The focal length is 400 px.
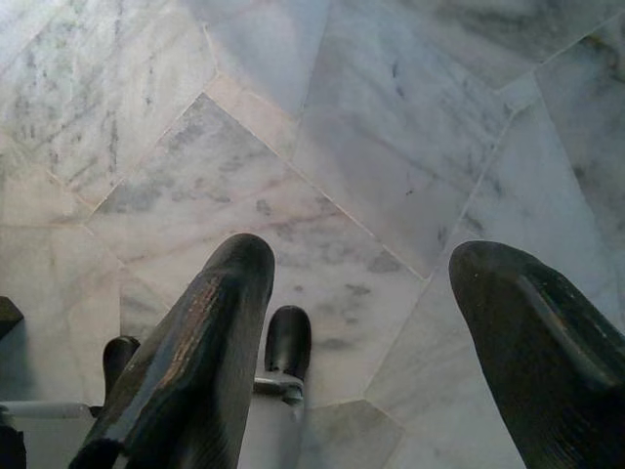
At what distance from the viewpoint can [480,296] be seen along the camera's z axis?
8.7 centimetres

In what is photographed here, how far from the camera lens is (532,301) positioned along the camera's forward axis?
69 millimetres

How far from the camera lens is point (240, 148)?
2.220 feet

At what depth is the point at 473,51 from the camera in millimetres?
675

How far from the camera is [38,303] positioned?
67.5 centimetres

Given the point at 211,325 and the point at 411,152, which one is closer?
the point at 211,325

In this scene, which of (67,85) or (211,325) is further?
(67,85)

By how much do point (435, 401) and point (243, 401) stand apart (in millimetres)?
631

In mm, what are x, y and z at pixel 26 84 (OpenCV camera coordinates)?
(-519, -265, 719)

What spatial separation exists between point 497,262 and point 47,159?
31.96 inches

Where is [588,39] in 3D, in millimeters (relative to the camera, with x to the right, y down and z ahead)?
(464, -321, 666)

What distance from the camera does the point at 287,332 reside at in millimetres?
613

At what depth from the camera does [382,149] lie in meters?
0.662

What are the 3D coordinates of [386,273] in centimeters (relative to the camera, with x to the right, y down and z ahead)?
(11.9, 6.9, 64.4)

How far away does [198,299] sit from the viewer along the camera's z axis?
0.067m

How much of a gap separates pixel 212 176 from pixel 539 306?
0.652 m

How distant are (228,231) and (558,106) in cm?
59.2

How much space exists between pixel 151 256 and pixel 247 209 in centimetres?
18.1

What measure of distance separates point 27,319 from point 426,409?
67.9cm

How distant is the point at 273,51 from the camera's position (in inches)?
27.09
